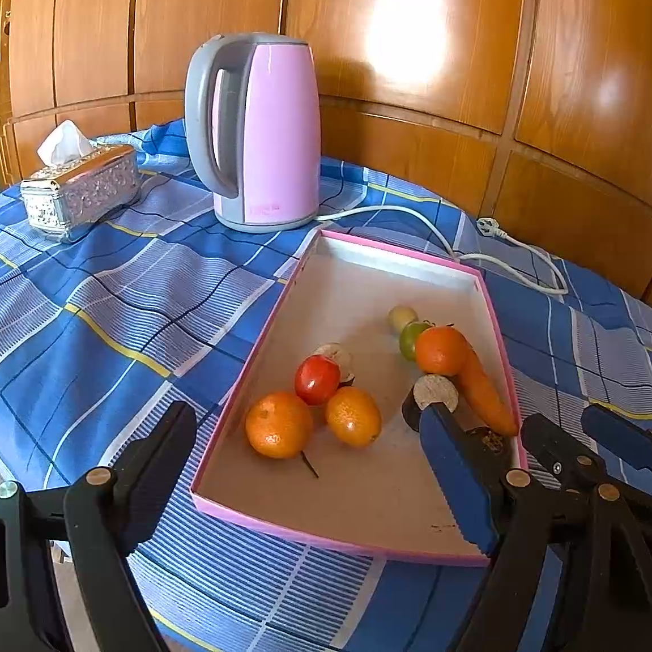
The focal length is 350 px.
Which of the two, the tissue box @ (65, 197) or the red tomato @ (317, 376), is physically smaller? The red tomato
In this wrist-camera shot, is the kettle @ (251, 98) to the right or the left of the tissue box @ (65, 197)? Right
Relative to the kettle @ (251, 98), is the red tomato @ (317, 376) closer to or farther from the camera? Closer
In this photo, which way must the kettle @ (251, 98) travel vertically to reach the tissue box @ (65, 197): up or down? Down
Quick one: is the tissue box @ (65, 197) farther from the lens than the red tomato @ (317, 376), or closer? Farther
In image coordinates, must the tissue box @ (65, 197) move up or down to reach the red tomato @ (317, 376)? Down
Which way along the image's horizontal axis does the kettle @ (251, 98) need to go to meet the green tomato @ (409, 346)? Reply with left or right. Right
